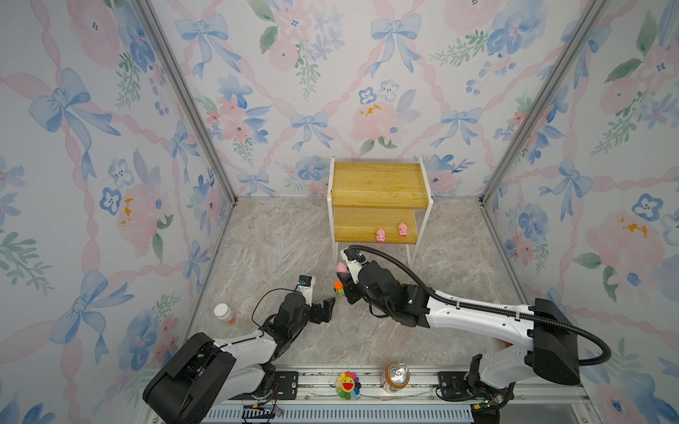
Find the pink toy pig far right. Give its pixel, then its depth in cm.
(403, 228), 88.3 cm
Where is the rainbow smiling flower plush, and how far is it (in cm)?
(348, 384), 75.3 cm
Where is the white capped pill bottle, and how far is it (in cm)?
(222, 311), 81.9 cm
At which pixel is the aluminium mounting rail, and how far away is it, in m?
(326, 394), 0.747 m
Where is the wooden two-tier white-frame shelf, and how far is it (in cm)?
(371, 202), 75.9 cm
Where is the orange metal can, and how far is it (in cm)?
(396, 375), 67.6 cm
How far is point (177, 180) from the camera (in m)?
0.87
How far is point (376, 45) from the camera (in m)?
0.79
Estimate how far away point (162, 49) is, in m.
0.76
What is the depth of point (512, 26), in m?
0.75
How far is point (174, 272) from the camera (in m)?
0.84
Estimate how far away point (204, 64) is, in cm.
82.0
